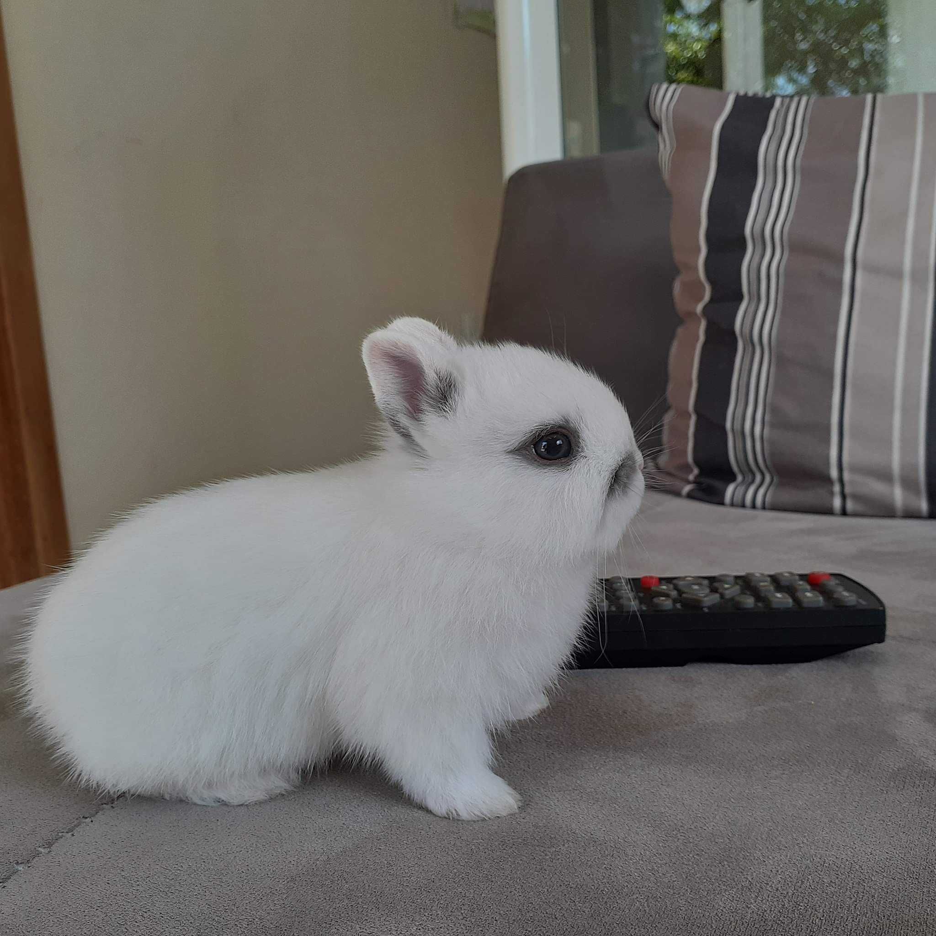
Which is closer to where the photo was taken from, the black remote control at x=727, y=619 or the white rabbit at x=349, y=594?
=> Looks like the white rabbit.
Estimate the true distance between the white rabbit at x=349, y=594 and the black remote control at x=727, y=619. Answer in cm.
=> I'd say 12 cm.
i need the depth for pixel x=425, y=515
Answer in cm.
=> Around 35 cm.
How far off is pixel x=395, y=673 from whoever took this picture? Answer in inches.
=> Around 14 in.
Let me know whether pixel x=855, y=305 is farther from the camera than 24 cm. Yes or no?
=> Yes
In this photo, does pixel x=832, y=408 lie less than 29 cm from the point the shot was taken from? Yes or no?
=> No
